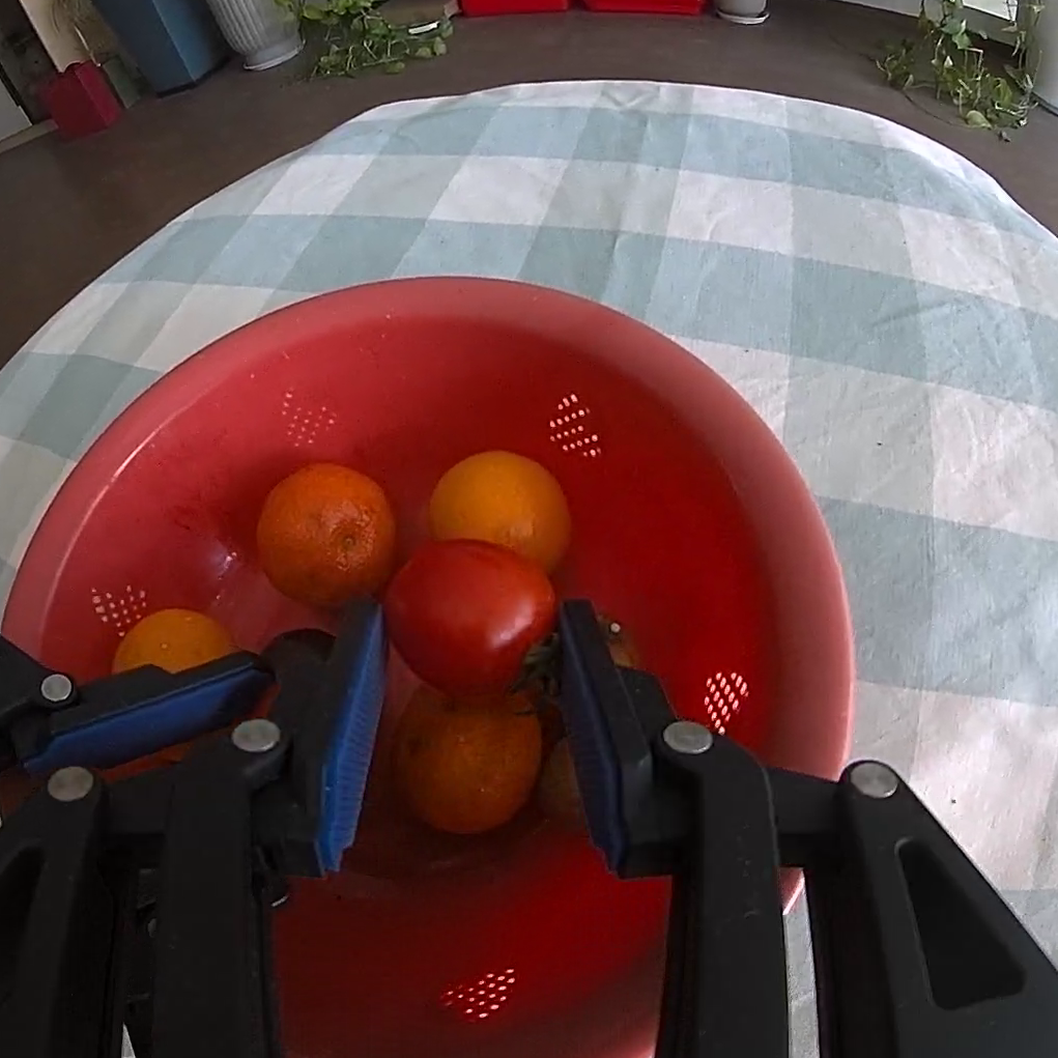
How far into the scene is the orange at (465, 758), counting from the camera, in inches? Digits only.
4.8
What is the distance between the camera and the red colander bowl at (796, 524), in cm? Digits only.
10.9
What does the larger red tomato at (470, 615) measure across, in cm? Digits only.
3.0
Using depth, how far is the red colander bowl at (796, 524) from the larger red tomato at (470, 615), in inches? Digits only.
2.5
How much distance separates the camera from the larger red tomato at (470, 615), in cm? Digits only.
11.3
